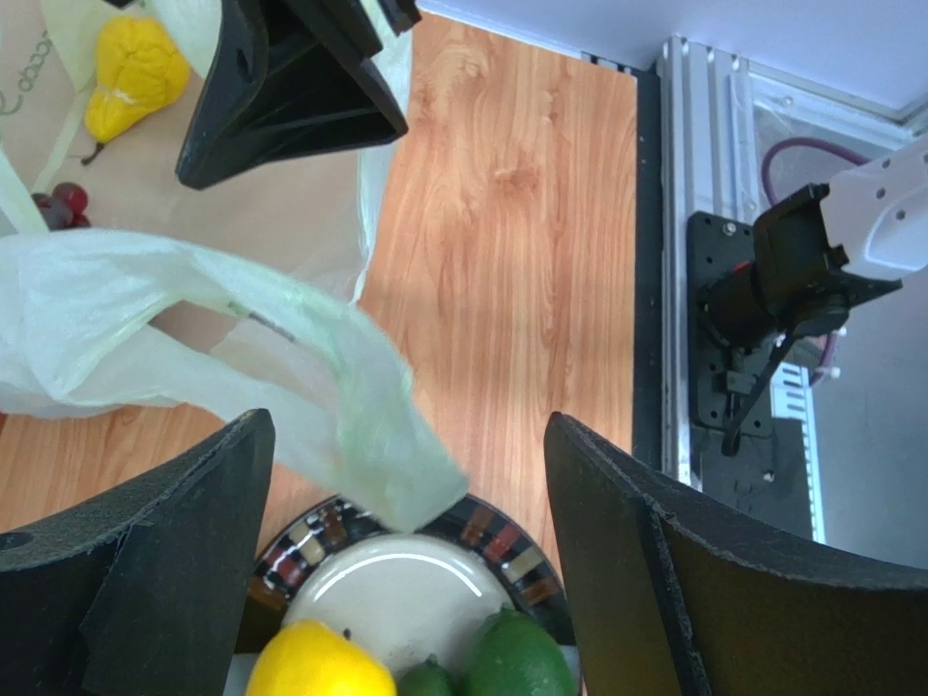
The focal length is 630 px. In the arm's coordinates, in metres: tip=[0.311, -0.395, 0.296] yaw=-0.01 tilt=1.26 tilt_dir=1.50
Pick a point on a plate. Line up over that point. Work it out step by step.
Plate: at (399, 588)
Going straight down, the gripper lands at: (328, 535)
Offset right in the image ≈ 0.049 m
Offset up in the image ≈ -0.031 m
Image right, in the arm's axes = (cos(yaw), sin(yaw)) = (cos(-0.01), sin(-0.01)) = (1.000, -0.010)
Image up, in the arm's axes = (-sin(yaw), cos(yaw)) = (0.010, 1.000)
Move = offset right × image right + offset up × image up = 0.049 × (1.000, -0.010) + (-0.031) × (0.010, 1.000) = (0.049, -0.031) m
Target = tip + move = (0.311, -0.395) + (0.049, -0.031) = (0.360, -0.426) m
Length of the move = √(0.049² + (-0.031)²) = 0.058 m
Already lined up (within 0.02 m)? 0.058 ≥ 0.02, so no
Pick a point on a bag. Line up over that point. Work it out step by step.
Bag: at (0, 305)
Going straight down, the gripper lands at: (328, 535)
Offset right in the image ≈ -0.115 m
Offset up in the image ≈ 0.043 m
Image right, in the arm's axes = (cos(yaw), sin(yaw)) = (cos(-0.01), sin(-0.01)) = (1.000, -0.010)
Image up, in the arm's axes = (-sin(yaw), cos(yaw)) = (0.010, 1.000)
Move = offset right × image right + offset up × image up = -0.115 × (1.000, -0.010) + 0.043 × (0.010, 1.000) = (-0.115, 0.044) m
Target = tip + move = (0.311, -0.395) + (-0.115, 0.044) = (0.196, -0.351) m
Length of the move = √((-0.115)² + 0.044²) = 0.123 m
Already lined up (within 0.02 m)? 0.123 ≥ 0.02, so no
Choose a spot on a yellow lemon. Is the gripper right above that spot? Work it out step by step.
Yellow lemon: at (313, 665)
Going straight down, the gripper lands at: (328, 535)
Offset right in the image ≈ -0.006 m
Offset up in the image ≈ -0.069 m
Image right, in the arm's axes = (cos(yaw), sin(yaw)) = (cos(-0.01), sin(-0.01)) = (1.000, -0.010)
Image up, in the arm's axes = (-sin(yaw), cos(yaw)) = (0.010, 1.000)
Move = offset right × image right + offset up × image up = -0.006 × (1.000, -0.010) + (-0.069) × (0.010, 1.000) = (-0.007, -0.069) m
Target = tip + move = (0.311, -0.395) + (-0.007, -0.069) = (0.304, -0.464) m
Length of the move = √((-0.007)² + (-0.069)²) = 0.069 m
Lined up (within 0.02 m)? 0.069 ≥ 0.02, so no
